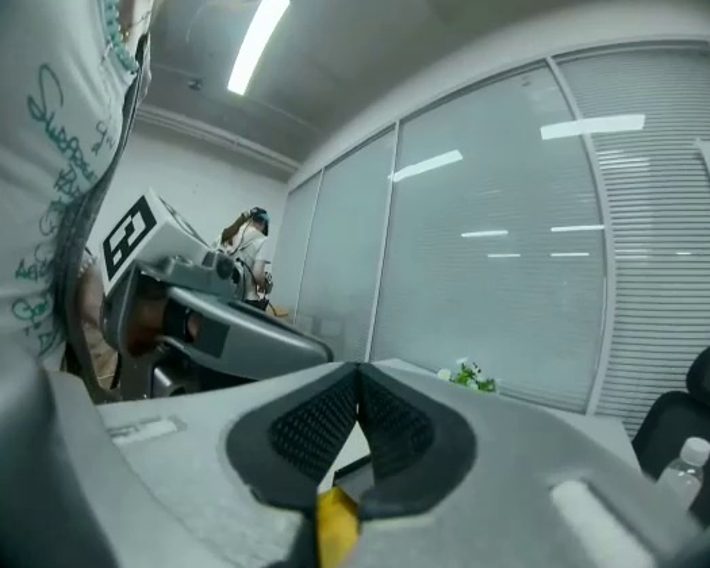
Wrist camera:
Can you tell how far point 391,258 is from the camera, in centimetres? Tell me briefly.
The estimated depth of point 391,258 from the camera is 121.6 cm.

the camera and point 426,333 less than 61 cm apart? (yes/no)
No.

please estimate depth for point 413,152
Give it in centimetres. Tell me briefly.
In this image, the depth of point 413,152 is roughly 116.1 cm.

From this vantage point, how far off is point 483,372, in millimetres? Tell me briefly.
The z-distance from the camera to point 483,372 is 736 mm.

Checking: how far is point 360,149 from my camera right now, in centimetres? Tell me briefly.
From the lens, point 360,149 is about 164.8 cm away.

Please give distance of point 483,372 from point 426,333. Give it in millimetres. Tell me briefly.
In the real scene, point 483,372 and point 426,333 are separated by 320 mm, point to point.

